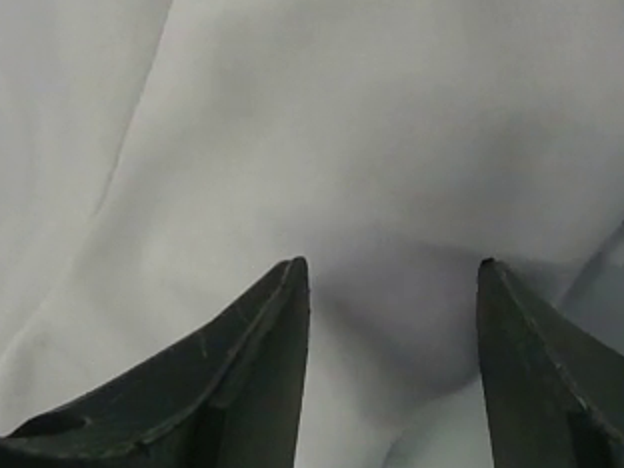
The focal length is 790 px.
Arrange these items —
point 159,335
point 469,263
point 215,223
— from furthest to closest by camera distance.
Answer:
point 159,335, point 215,223, point 469,263

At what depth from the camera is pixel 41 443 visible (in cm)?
7.0

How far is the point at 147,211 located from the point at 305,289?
0.060 metres

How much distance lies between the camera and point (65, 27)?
194mm

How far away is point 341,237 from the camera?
15.9 cm

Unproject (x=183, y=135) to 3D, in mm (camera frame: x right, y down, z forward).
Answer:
(-27, -21, 172)

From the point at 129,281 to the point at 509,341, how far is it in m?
0.113

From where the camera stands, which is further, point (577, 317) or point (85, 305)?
point (85, 305)

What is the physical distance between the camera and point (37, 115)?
0.208 m

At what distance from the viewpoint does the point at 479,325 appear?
0.475ft

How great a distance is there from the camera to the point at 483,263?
0.477 ft

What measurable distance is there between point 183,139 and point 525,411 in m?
0.102

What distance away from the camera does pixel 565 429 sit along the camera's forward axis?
0.073m

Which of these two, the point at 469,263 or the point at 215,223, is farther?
the point at 215,223

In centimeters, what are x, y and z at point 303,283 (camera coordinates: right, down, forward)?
(-0.1, 0.8, 13.9)

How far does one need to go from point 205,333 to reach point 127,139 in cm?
8.7

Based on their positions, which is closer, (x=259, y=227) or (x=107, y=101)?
(x=259, y=227)

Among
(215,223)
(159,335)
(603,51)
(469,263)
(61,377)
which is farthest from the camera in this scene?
(61,377)

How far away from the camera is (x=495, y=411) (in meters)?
0.126

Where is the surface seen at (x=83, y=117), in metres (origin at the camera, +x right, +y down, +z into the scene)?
(-0.056, -0.029, 0.198)

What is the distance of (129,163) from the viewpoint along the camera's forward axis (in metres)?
0.182

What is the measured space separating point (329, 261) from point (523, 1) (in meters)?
0.064

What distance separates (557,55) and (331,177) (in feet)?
0.164
